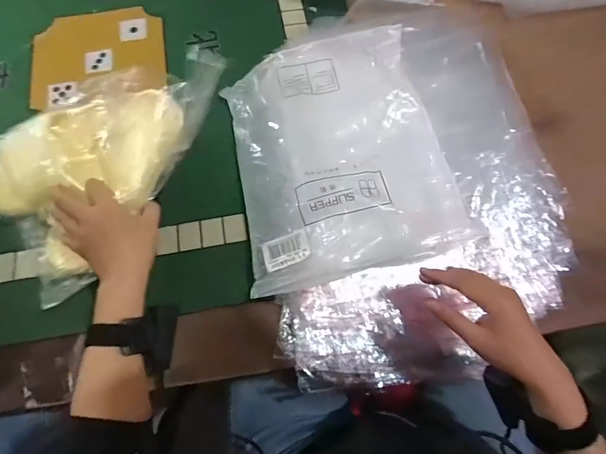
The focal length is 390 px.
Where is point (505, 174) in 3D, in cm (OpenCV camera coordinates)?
(25.9, -6.7, 49.4)

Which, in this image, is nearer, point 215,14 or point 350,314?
point 350,314

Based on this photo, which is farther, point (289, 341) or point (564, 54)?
point (564, 54)

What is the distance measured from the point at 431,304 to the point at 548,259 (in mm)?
191

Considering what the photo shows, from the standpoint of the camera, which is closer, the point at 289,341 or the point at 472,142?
the point at 289,341

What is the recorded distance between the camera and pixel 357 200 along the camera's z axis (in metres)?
0.472

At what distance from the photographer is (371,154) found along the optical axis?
49.8 cm

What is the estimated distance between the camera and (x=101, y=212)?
16.64 inches

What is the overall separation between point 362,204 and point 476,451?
0.357 m

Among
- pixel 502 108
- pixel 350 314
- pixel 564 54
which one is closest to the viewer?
pixel 350 314

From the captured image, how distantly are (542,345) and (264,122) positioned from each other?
0.406 m

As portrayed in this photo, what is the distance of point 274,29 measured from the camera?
635 millimetres

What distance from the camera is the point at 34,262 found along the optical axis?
0.509 m

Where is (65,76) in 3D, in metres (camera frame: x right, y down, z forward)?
(-0.377, -0.238, 0.618)

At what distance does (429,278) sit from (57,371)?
1.487 ft

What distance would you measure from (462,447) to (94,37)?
825 millimetres

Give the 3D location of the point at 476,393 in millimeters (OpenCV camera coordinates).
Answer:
(240, 231, 537)

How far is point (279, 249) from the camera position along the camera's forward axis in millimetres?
475

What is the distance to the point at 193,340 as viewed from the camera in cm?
47.1

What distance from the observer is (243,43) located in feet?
2.094

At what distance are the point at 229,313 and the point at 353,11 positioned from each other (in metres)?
0.506

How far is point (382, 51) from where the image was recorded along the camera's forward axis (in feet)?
1.729

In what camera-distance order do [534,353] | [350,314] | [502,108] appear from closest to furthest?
[534,353] → [350,314] → [502,108]
